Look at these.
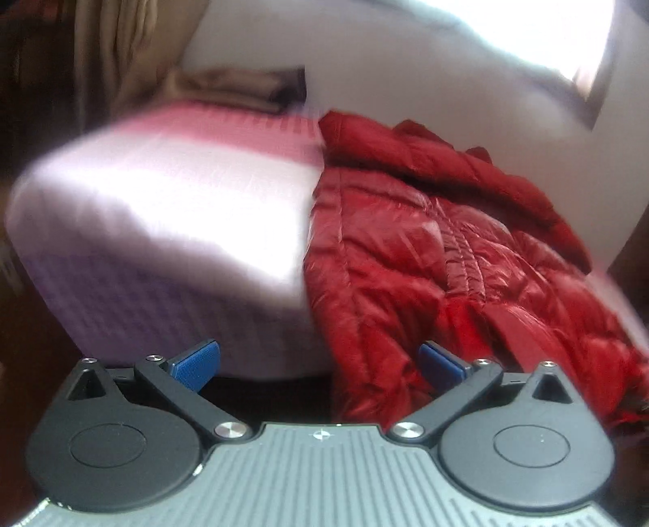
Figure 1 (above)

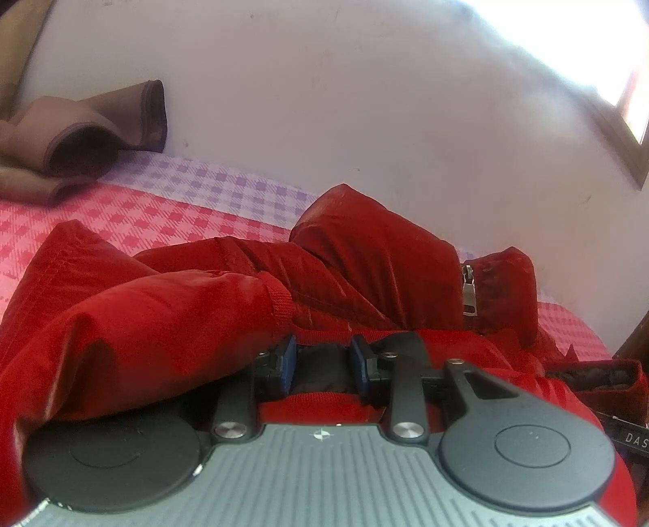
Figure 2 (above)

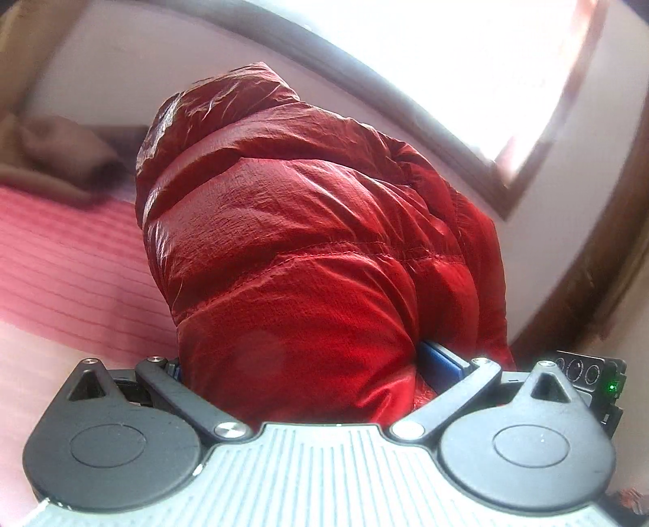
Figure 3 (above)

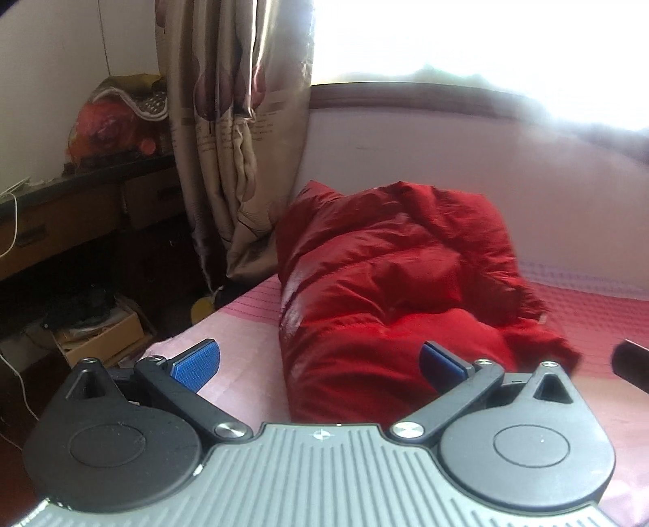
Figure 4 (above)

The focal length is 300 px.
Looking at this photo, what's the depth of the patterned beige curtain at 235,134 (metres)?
0.71
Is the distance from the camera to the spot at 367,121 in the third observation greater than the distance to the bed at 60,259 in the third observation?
yes
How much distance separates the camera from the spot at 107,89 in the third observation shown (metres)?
0.40
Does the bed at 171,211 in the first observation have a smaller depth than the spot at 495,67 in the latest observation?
yes
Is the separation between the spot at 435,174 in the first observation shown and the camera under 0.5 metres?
yes
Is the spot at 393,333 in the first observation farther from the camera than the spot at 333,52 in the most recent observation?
no
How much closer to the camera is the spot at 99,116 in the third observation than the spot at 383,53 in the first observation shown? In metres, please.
0.15
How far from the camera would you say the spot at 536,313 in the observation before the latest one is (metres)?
0.92
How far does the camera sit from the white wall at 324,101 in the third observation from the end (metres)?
0.32
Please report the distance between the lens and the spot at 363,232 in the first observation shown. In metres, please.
0.22
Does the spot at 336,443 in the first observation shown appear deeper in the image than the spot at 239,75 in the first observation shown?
no
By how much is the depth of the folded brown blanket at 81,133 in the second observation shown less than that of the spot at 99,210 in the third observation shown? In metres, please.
0.09
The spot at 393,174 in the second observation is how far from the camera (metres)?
0.37
